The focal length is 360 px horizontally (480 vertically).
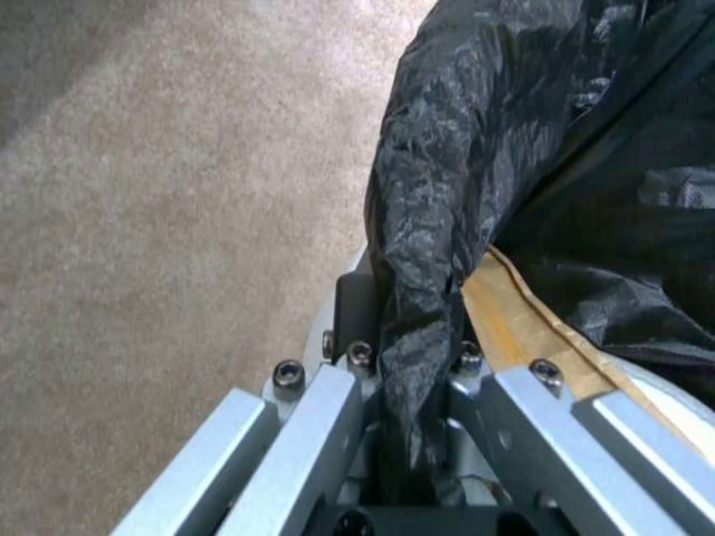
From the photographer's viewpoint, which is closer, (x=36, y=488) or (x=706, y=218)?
(x=706, y=218)

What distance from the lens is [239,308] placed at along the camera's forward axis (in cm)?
40.4

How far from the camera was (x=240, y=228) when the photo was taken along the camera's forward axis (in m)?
0.436

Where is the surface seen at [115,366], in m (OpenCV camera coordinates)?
(-0.231, 0.072, 0.346)

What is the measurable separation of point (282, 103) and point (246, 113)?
5.5cm

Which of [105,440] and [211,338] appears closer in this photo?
[105,440]

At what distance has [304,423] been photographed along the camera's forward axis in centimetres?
7.7

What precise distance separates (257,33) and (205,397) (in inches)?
16.28

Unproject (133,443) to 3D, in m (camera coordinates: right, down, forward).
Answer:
(-0.204, 0.121, 0.330)

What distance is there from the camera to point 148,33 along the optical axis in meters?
0.490

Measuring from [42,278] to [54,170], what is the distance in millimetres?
96

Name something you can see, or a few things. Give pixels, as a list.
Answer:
- crinkled black bag (447,186)

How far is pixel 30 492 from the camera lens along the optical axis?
0.297m

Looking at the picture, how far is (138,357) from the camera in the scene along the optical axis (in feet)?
1.163

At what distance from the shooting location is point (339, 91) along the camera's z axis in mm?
569

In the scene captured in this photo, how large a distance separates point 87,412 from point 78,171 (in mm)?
200

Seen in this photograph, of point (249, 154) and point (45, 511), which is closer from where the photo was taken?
point (45, 511)

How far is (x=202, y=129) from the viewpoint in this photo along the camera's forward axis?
1.523 ft
